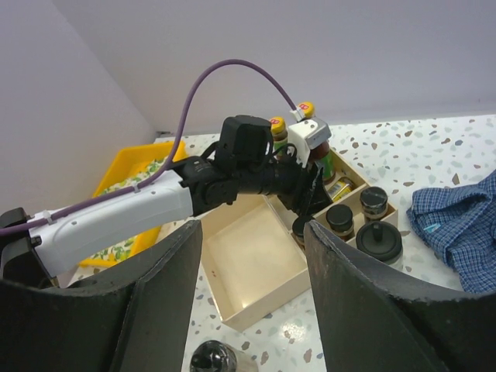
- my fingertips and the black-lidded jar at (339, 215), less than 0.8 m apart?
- Yes
